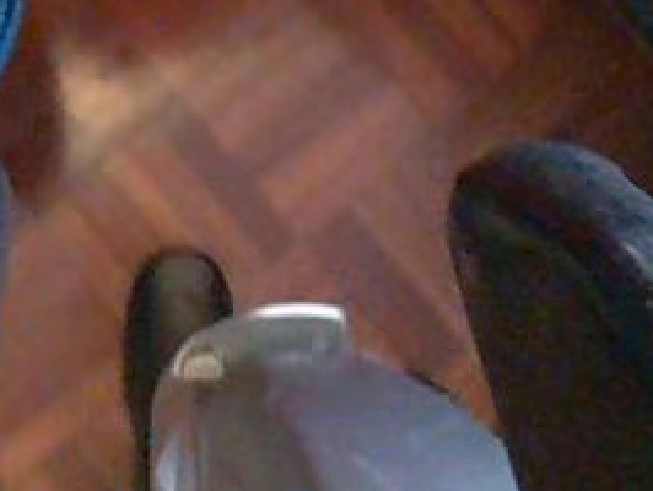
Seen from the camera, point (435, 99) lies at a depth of 69.2 cm.
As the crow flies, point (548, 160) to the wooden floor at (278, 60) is 58.7 cm.
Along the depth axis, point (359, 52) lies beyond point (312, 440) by 46.2 cm.
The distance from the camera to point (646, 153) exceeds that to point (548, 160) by 62.6 cm.
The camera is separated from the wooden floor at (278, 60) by 66.9 cm.
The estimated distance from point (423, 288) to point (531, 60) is 17.5 cm.
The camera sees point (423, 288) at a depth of 69.0 cm.
